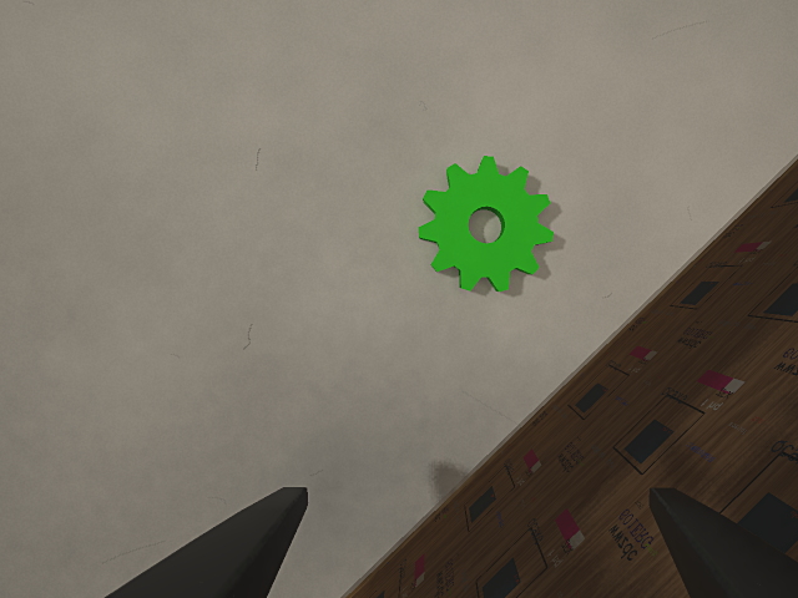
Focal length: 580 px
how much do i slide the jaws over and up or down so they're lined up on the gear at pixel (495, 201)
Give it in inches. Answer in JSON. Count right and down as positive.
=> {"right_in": 0.2, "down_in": -2.8}
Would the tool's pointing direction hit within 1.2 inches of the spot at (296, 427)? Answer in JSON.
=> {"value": false}
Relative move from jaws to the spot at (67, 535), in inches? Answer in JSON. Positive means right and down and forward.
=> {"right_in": -5.5, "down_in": 1.6, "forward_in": 1.8}
